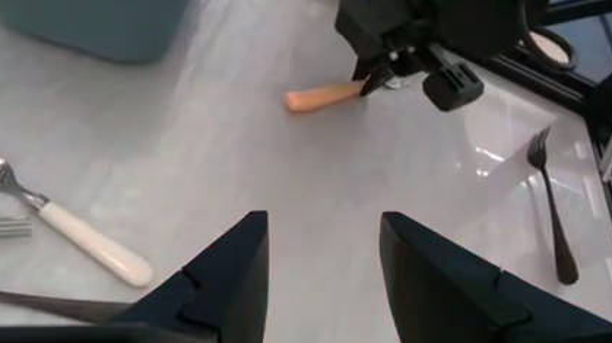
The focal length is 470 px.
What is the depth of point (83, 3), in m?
0.353
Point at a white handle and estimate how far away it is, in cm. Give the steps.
Pixel: (123, 261)
Endpoints: (43, 209), (150, 280)
Apparent span = sqrt((150 - 43)^2 + (280 - 209)^2) = 128 px
Actual span: about 8.6 cm
Distance = focal length * actual span / apparent span = 470 * 8.6 / 128 = 31.6 cm
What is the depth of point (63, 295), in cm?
29.9
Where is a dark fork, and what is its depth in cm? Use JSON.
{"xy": [567, 272], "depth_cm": 46.1}
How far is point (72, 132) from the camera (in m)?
0.365
